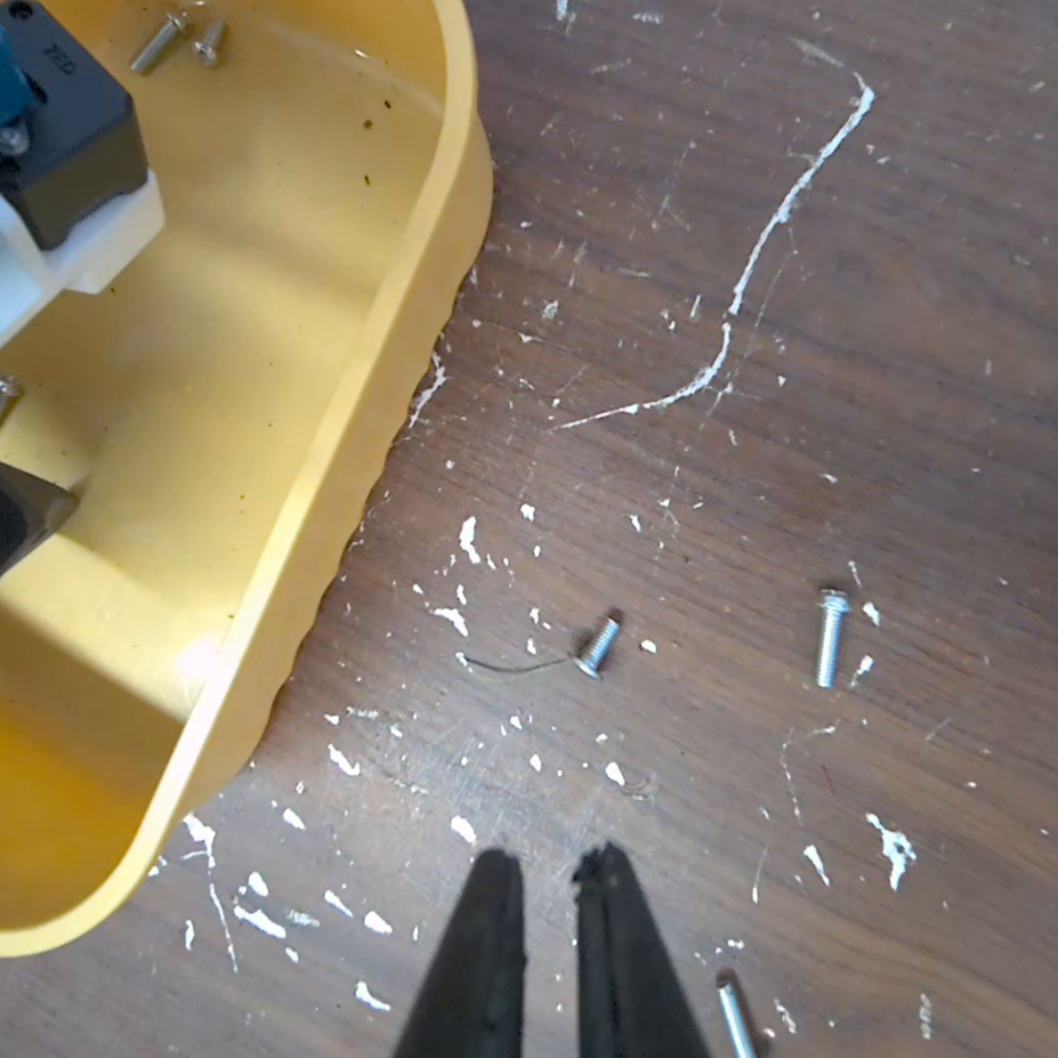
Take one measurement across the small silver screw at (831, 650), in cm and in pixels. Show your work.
Real size ≈ 2.5 cm
Opposite edges: (830, 687), (835, 589)
Size in pixels = sqrt((835 - 830)^2 + (687 - 589)^2) = 98 px
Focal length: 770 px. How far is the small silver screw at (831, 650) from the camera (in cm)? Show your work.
Distance from the camera = focal length * real size / size in pixels = 770 * 2.5 / 98 = 19.6 cm
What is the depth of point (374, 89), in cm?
23.3
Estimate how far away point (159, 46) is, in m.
0.241
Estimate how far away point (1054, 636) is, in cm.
20.1
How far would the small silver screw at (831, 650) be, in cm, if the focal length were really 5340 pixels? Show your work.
Distance from the camera = focal length * real size / size in pixels = 5340 * 2.5 / 98 = 136.2 cm
